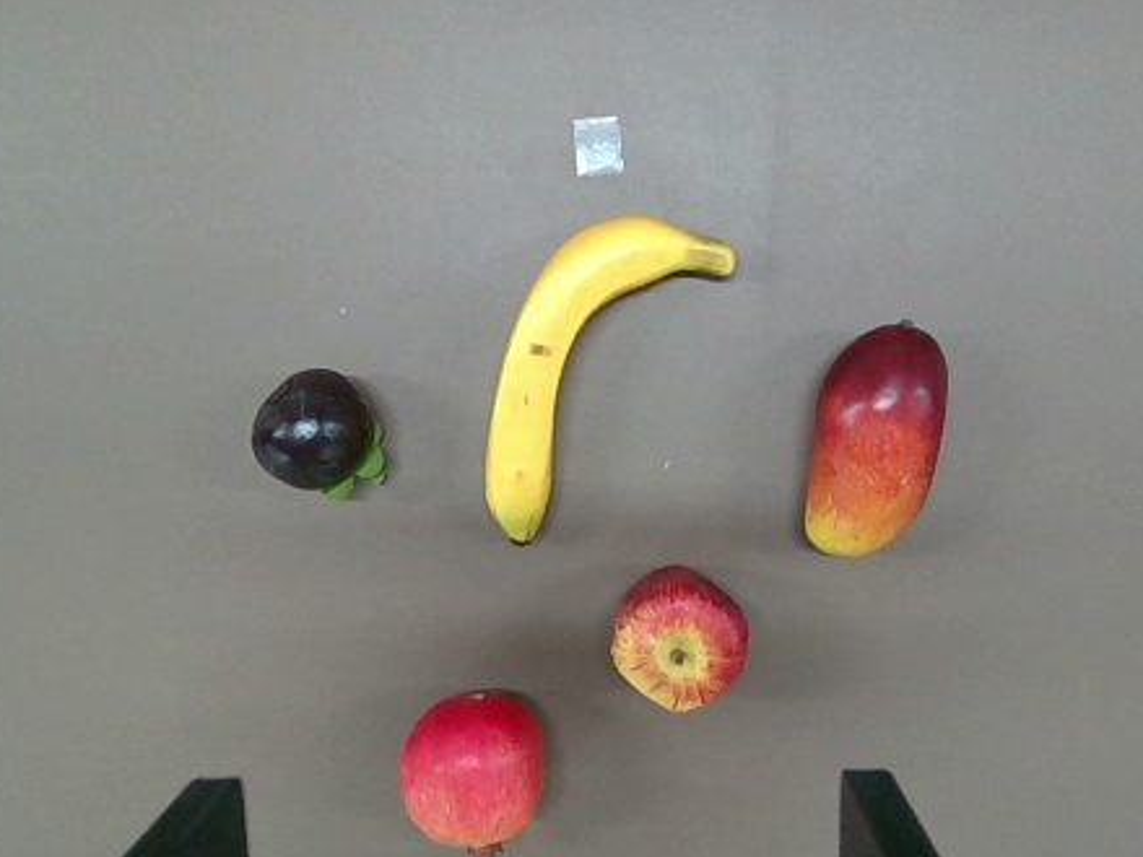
Input: Would the pomegranate located at (476, 757) go between two walls 36 millimetres apart?
Output: no
Input: I want to know how far the apple located at (684, 632) is from the camera. Give it in mm.
Output: 493
Input: narrower than 40 millimetres, the apple located at (684, 632)?
Output: no
